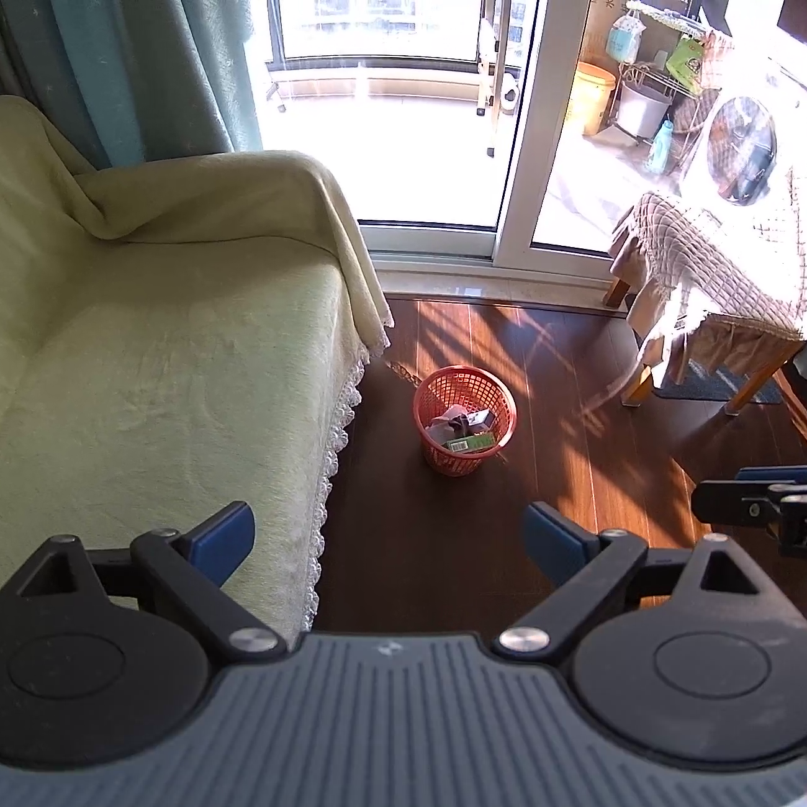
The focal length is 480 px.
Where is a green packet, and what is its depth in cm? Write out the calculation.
Pixel: (483, 441)
Edges: (447, 449), (494, 438)
Size in the image = √((494 − 447)² + (449 − 438)²) = 48 px
Physical size ≈ 10.3 cm
Depth = focal length × physical size / size in the image = 480 × 10.3 / 48 = 103.0 cm
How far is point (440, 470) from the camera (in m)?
1.010
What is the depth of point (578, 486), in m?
1.008
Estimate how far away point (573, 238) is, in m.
1.253
